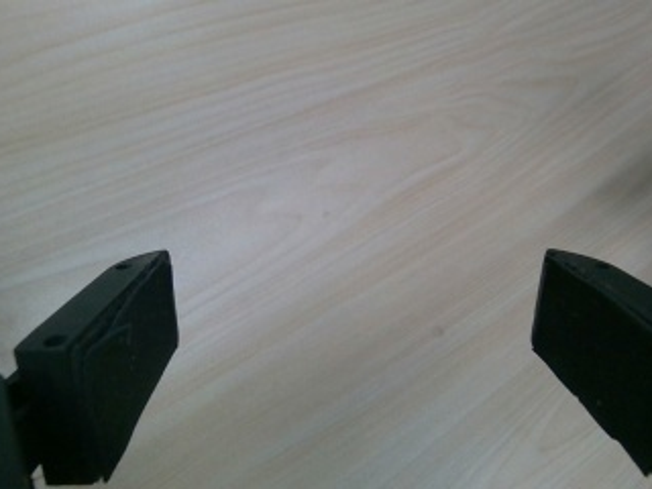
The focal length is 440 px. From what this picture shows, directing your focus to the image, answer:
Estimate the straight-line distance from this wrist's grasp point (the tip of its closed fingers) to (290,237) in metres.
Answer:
0.11

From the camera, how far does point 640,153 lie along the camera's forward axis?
0.32m

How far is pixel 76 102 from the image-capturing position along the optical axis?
0.679ft

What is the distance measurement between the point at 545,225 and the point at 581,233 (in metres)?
0.03

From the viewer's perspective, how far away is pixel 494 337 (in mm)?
244

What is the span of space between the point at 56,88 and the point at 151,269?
0.565 ft

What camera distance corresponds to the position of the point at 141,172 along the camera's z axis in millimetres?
208

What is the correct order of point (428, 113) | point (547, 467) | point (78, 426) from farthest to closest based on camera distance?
point (428, 113), point (547, 467), point (78, 426)

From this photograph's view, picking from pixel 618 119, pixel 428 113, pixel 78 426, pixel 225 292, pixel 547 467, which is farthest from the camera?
pixel 618 119

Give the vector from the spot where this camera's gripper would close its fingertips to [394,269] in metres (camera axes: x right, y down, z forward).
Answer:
(0.030, 0.006, 0.122)

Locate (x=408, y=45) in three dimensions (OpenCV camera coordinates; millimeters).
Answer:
(52, -125, 279)

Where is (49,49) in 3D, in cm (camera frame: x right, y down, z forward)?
(-13.4, -9.5, 20.9)

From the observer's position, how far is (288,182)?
23.0 centimetres

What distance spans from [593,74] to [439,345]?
9.53 inches

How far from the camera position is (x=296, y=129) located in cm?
24.0

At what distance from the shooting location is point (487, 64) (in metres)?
0.30

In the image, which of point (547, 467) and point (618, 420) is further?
point (547, 467)

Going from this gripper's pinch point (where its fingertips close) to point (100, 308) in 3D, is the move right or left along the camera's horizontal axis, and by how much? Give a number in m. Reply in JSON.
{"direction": "left", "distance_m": 0.042}

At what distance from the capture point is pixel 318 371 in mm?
210

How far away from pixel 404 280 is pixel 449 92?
12.7cm

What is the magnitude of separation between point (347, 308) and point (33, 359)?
171 mm

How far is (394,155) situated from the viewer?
254 mm

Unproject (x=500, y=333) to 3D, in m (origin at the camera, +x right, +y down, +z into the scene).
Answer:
(0.096, 0.049, 0.246)

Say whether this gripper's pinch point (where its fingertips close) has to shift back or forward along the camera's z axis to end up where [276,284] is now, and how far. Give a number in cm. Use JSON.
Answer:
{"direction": "forward", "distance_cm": 10.1}

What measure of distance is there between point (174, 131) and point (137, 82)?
0.03 meters

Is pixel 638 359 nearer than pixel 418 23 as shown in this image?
Yes

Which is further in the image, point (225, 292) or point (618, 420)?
point (225, 292)
